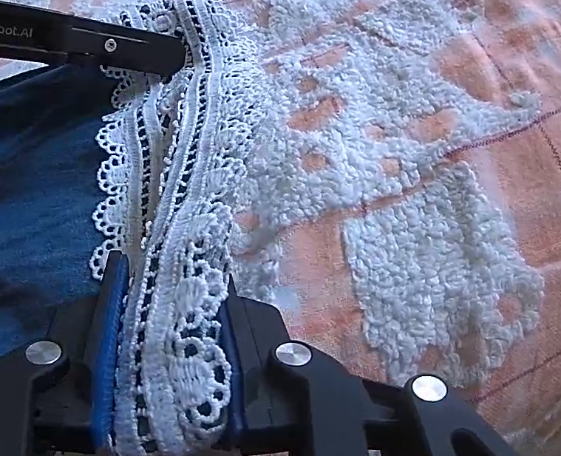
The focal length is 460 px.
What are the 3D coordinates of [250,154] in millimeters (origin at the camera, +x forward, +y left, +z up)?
(155, 10, 25)

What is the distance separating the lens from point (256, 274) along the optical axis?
0.140m

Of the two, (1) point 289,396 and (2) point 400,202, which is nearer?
(1) point 289,396

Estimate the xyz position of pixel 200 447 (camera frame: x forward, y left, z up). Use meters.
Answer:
(0.090, 0.014, -0.048)

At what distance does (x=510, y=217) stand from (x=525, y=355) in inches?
1.72

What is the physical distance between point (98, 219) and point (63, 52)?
2.36 inches

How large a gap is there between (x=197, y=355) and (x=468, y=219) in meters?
0.092

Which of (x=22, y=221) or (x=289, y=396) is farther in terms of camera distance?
(x=22, y=221)

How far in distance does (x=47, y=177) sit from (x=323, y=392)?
0.143 metres

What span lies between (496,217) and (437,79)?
0.212ft

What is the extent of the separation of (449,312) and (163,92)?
0.443ft

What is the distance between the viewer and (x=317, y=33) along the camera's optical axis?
8.10 inches

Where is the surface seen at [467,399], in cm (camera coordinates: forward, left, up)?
(12.4, -5.9, -5.3)

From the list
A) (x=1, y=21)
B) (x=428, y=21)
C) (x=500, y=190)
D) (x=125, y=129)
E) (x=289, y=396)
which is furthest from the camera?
(x=428, y=21)

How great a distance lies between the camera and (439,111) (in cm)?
16.0

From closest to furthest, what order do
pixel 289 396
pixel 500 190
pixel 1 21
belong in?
pixel 289 396
pixel 1 21
pixel 500 190

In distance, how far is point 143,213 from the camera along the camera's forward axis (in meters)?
0.144

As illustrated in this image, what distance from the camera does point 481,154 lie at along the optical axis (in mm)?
146

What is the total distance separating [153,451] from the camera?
0.090 m

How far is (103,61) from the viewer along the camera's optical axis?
0.524 feet

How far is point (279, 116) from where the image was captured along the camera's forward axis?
6.96 inches

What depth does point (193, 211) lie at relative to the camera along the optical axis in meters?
0.134

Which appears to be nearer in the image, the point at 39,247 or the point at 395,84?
the point at 39,247
